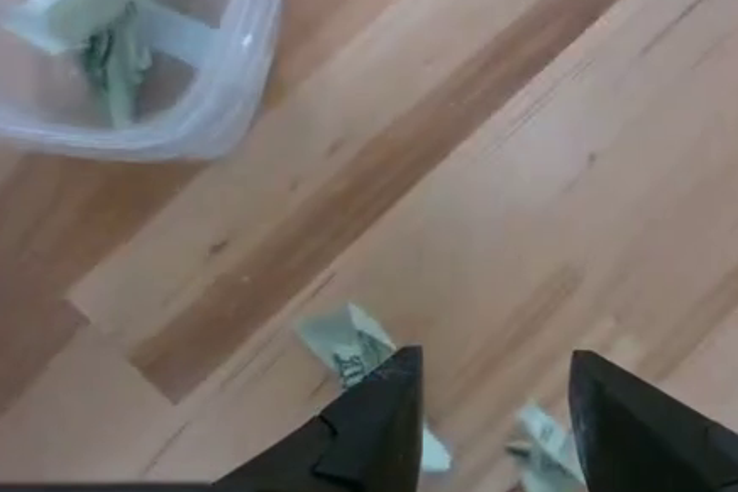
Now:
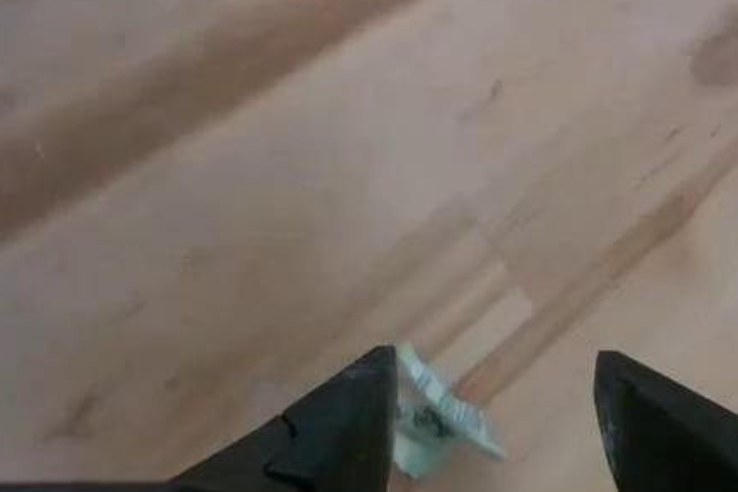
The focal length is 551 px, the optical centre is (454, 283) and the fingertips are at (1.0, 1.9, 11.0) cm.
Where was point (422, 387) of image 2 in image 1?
[545, 436]
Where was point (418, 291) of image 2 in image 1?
[538, 346]
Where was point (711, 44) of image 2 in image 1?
out of view
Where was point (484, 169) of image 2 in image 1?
[588, 232]
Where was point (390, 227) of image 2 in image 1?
[510, 295]
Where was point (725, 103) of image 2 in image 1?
out of view
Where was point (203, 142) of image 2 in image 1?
[359, 250]
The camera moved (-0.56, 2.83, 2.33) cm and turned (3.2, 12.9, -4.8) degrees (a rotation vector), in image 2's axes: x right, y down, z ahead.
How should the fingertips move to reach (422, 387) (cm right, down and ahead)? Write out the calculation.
In image 1: (545, 436)
Lens distortion: small
With the camera's turn undone = (545, 436) rotated by (-3.2, -12.9, 4.8) degrees = (406, 470)
Shift in y = 470 − 387 = 83 px
Pixels from centre = 470 − 283 = 187 px
Depth = (focal length × move down − pixels from centre × move ahead) / shift = (551 × 2.83 − 187 × 2.33) / 83 = (1559.33 − 435.71) / 83 = 1123.62 / 83 = 13.5 cm
Right of the camera = (x − centre x) × depth / focal length = (422 − 454) × 13.5 / 551 = -0.8 cm
Down from the camera = (y − centre y) × depth / focal length = (387 − 283) × 13.5 / 551 = 2.5 cm
From the fingertips = (right, down, depth) − fingertips = (-0.8, 2.5, 13.5) − (1.0, 1.9, 11.0) = (-1.8, 0.6, 2.5) cm
Would closing now pinch that exact spot? no
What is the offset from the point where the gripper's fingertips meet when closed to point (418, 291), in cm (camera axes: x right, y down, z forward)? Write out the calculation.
In image 1: (538, 346)
Lens distortion: small
With the camera's turn undone = (538, 346) rotated by (-3.2, -12.9, 4.8) degrees = (407, 379)
Shift in y = 379 − 291 = 88 px
Pixels from centre = 379 − 283 = 96 px
Depth = (focal length × move down − pixels from centre × move ahead) / shift = (551 × 2.83 − 96 × 2.33) / 88 = (1559.33 − 223.68) / 88 = 1335.65 / 88 = 15.2 cm
Right of the camera = (x − centre x) × depth / focal length = (418 − 454) × 15.2 / 551 = -1.0 cm
Down from the camera = (y − centre y) × depth / focal length = (291 − 283) × 15.2 / 551 = 0.2 cm
From the fingertips = (right, down, depth) − fingertips = (-1.0, 0.2, 15.2) − (1.0, 1.9, 11.0) = (-2.0, -1.7, 4.2) cm
Would closing now pinch that exact spot? no
